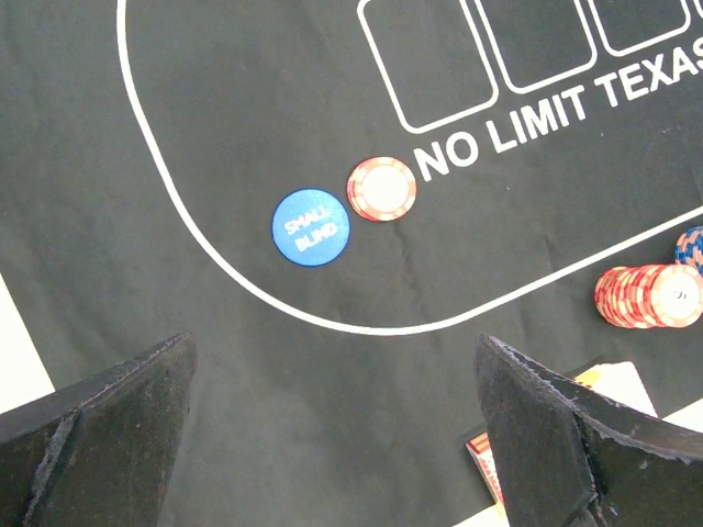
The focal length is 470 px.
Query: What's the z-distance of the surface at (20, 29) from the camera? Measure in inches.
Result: Roughly 11.1 in.
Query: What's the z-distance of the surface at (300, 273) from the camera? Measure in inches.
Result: Roughly 11.9 in.
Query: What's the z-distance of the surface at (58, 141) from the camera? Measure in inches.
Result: Roughly 11.2 in.
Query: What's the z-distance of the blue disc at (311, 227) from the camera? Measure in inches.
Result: Roughly 11.8 in.
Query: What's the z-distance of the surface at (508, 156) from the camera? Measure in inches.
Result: Roughly 12.5 in.
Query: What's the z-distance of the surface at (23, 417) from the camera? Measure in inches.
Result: Roughly 3.3 in.
